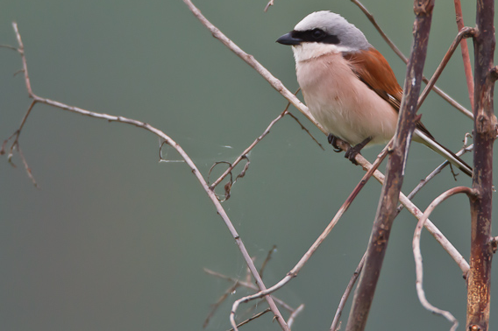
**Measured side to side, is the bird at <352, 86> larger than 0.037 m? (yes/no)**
Yes

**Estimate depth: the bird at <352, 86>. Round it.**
0.55 m

